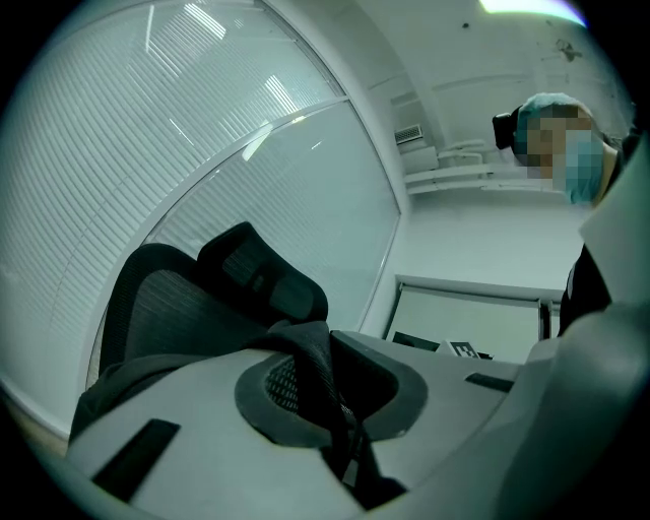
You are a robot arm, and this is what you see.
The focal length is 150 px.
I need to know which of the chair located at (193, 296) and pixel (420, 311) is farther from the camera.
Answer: Pixel (420, 311)
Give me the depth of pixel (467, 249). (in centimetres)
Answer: 111.9 centimetres
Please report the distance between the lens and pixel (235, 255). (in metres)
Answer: 0.283 metres
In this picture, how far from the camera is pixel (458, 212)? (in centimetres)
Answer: 138.8 centimetres
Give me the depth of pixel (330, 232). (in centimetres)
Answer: 76.4 centimetres
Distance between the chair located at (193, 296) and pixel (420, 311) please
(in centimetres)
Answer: 152.8 centimetres
